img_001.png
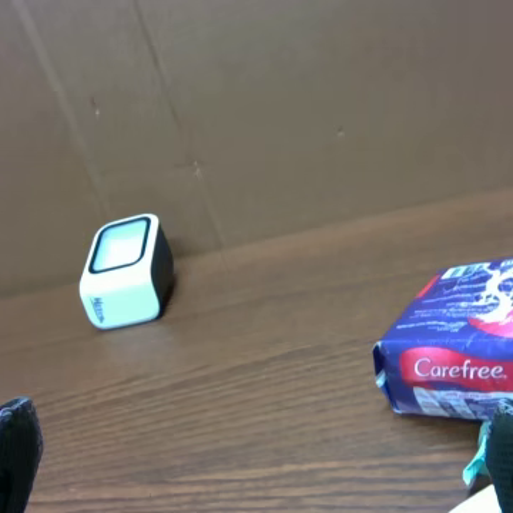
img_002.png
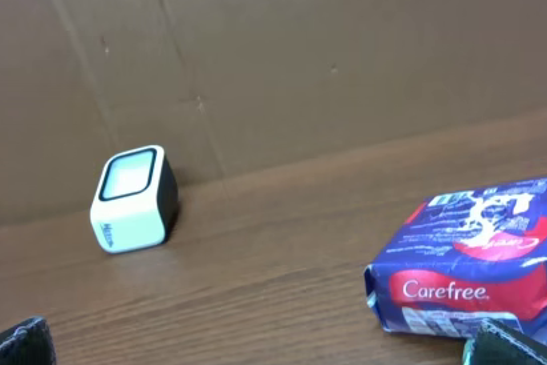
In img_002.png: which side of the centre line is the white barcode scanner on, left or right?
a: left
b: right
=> a
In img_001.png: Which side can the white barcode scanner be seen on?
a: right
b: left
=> b
